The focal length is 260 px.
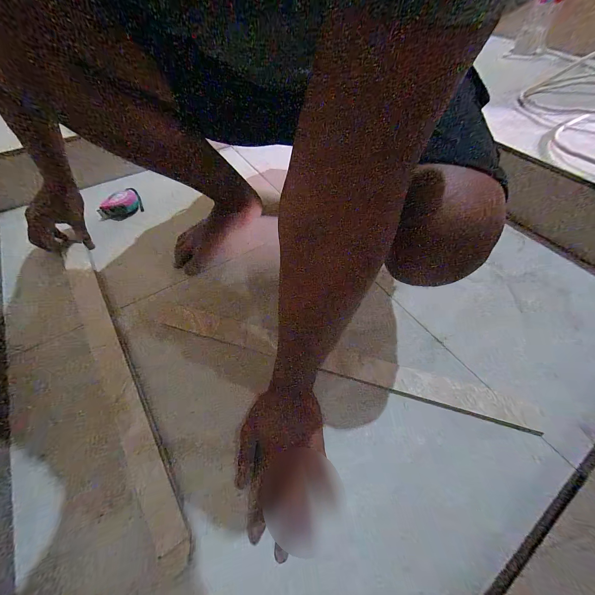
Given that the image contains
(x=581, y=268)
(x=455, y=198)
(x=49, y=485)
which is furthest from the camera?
(x=581, y=268)

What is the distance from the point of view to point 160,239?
63.2cm

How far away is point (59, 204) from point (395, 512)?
75.0 centimetres

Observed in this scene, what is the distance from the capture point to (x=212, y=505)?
31.7 cm

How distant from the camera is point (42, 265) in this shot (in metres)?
0.529

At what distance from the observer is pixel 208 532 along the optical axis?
0.301m

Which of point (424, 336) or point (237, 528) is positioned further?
point (424, 336)

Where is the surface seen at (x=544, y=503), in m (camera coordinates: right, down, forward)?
(0.297, 0.247, 0.315)

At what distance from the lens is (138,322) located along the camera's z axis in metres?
0.452

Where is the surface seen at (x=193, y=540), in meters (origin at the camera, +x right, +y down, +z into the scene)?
(-0.117, 0.273, 0.294)

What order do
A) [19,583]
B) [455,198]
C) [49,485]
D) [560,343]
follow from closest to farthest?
[455,198] → [19,583] → [49,485] → [560,343]

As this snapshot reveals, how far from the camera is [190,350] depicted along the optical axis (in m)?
0.430

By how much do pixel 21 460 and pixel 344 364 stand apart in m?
0.458

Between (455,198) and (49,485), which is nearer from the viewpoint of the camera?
(455,198)

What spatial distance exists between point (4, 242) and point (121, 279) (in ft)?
1.012

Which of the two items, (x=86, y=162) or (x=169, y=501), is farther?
(x=86, y=162)

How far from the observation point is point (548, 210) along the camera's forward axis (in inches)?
24.03

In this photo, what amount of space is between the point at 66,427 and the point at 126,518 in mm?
158

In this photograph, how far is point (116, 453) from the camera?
1.120 feet

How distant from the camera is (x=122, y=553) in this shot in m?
0.287

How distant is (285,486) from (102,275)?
1.665 ft

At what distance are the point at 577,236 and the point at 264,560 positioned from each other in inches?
31.48

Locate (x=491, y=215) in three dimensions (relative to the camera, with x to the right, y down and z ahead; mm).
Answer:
(158, -67, 215)
